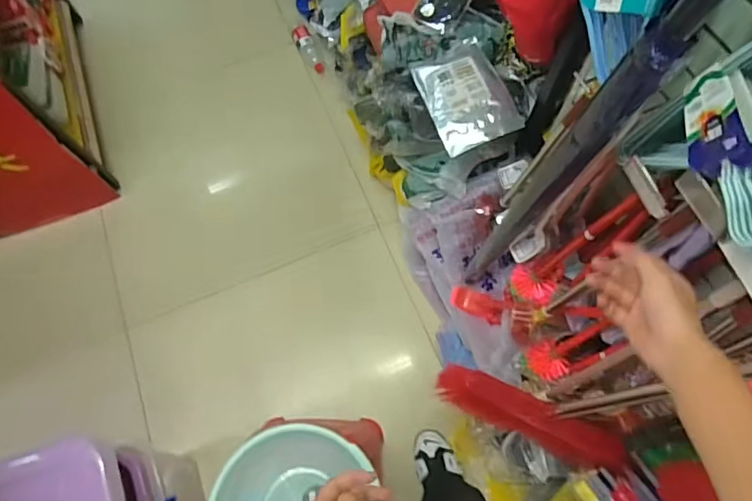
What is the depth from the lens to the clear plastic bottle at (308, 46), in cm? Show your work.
Edges: (297, 25), (322, 74)
True size across the line of sight: about 19.3 cm
Size in the image = sqrt((322 - 297)^2 + (74 - 25)^2) = 55 px
Focal length: about 520 px
Depth = focal length * true size / size in the image = 520 * 19.3 / 55 = 182.5 cm
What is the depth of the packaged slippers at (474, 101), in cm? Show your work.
Edges: (447, 52), (489, 142)
True size across the line of sight: about 22.8 cm
Size in the image = sqrt((489 - 447)^2 + (142 - 52)^2) = 99 px
Depth = focal length * true size / size in the image = 520 * 22.8 / 99 = 119.8 cm
